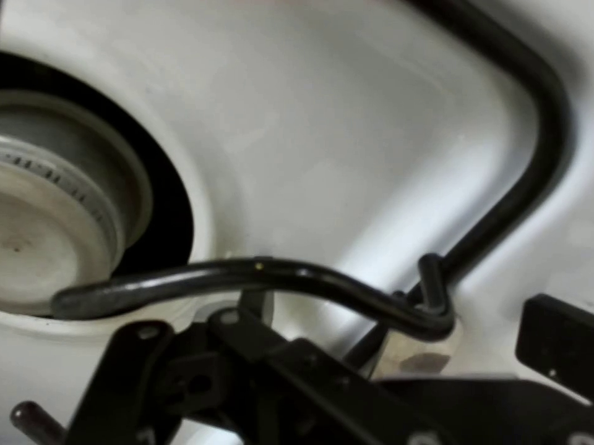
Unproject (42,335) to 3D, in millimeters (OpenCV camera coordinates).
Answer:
(-101, 45, 182)

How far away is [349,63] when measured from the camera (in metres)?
0.112

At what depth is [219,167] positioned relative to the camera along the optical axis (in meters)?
0.133

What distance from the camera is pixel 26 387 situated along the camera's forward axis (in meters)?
0.200

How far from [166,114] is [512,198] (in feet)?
0.310

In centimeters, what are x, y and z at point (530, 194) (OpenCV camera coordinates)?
(6.1, -0.7, 11.7)

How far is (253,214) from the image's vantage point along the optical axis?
0.466ft

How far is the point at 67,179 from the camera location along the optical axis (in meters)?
0.119

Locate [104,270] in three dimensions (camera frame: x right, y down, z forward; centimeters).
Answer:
(-5.6, 1.4, 13.2)

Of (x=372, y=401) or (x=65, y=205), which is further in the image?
(x=65, y=205)

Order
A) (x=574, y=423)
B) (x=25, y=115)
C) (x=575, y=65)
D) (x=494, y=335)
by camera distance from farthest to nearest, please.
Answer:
(x=494, y=335) → (x=25, y=115) → (x=575, y=65) → (x=574, y=423)

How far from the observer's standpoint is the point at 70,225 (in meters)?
0.122

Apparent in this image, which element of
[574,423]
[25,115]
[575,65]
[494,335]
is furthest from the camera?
[494,335]

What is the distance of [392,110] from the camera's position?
0.389 ft

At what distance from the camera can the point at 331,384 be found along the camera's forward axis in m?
0.085

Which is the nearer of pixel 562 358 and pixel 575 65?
pixel 575 65

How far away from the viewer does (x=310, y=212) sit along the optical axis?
0.140 m

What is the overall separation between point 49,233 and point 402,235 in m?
0.100

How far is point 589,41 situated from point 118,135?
0.121m

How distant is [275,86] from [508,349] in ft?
0.378

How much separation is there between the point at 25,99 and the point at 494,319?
0.498ft

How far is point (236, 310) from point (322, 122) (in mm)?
55

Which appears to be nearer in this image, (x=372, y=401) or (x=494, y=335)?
(x=372, y=401)
